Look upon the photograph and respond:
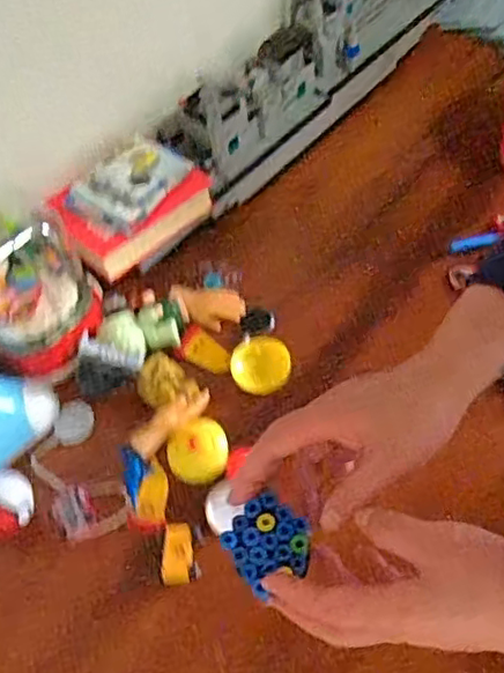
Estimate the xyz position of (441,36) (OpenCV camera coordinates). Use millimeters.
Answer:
(243, -386, 829)

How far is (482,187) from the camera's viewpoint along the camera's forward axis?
2.229ft

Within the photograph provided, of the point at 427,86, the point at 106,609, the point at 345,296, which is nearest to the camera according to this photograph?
the point at 106,609

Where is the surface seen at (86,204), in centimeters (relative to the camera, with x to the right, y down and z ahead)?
(-14.7, -11.9, 60.6)

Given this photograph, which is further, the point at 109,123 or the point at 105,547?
the point at 109,123

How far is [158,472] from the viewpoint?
574 mm

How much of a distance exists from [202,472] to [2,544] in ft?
0.531

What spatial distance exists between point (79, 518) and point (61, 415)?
0.095m

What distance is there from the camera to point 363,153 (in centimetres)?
72.4

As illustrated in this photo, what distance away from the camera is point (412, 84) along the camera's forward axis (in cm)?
77.1

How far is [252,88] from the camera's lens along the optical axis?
2.174ft

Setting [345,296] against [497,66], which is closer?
[345,296]

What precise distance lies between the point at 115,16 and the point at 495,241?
1.433ft

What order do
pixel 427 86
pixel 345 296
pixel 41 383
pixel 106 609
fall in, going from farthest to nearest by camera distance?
pixel 427 86 → pixel 345 296 → pixel 41 383 → pixel 106 609

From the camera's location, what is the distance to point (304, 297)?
669mm

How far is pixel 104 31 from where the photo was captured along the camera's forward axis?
665 millimetres

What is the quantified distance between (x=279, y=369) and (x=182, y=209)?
170mm

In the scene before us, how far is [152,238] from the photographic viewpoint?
23.97 inches

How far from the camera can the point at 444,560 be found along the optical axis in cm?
32.9

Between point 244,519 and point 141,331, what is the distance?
235mm

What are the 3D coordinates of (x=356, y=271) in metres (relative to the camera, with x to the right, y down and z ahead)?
(0.108, -0.068, 0.678)

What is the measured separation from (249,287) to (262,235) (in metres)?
0.066

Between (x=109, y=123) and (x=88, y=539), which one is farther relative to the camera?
(x=109, y=123)
